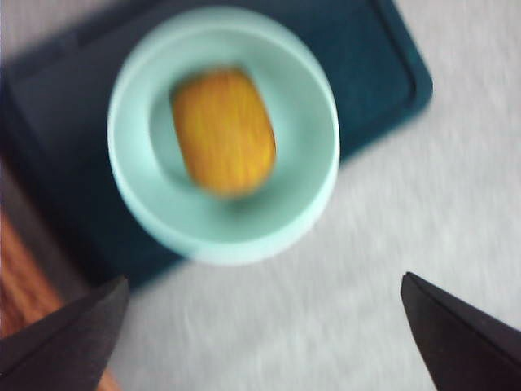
left or right to line up w/ the orange fruit? left
left or right to line up w/ the teal bowl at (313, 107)? right
Tell me whether the jaws would still fall short of the teal bowl once pushed 60 millimetres along their axis. yes
Need the vertical delta between the gripper's pointing axis and the teal bowl in end-effector coordinates. [mm] A rough figure will do. Use signs: + is up. 44
